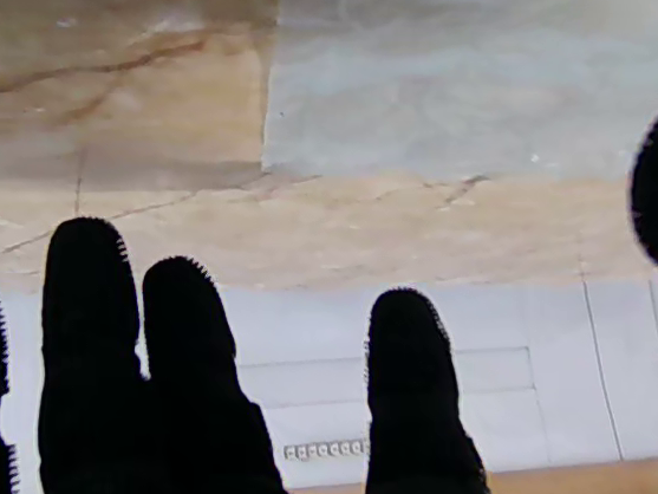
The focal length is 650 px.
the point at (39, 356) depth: 0.382 m
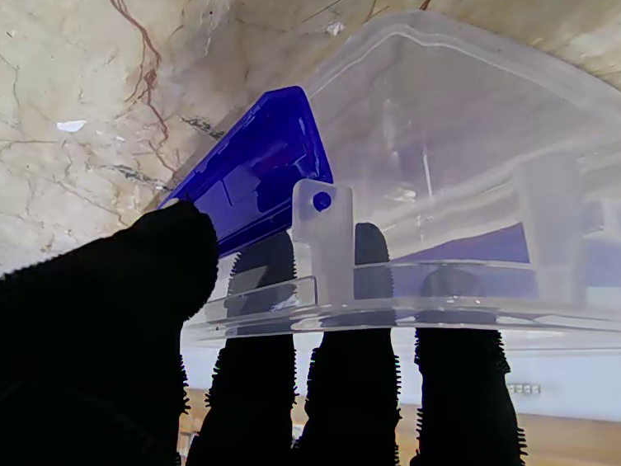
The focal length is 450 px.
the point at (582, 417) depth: 0.394 m
